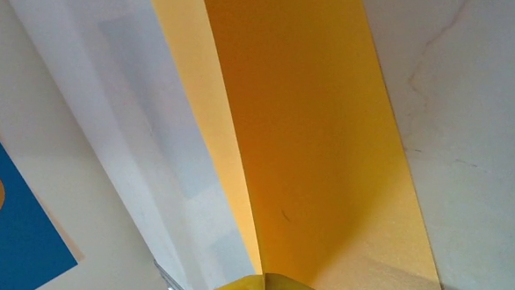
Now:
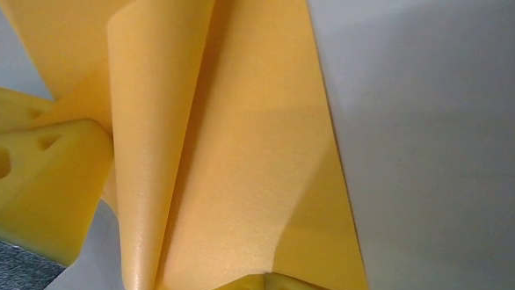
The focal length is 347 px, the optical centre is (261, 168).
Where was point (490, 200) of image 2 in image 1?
out of view
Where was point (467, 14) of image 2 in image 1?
out of view
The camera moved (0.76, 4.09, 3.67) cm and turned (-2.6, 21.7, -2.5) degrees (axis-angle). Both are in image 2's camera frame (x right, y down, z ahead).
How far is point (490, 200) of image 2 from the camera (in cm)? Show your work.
In image 1: out of view, so can't triangulate
Depth ≈ 5.0 cm
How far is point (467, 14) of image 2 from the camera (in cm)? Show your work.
In image 1: out of view, so can't triangulate
Depth ≈ 4.1 cm
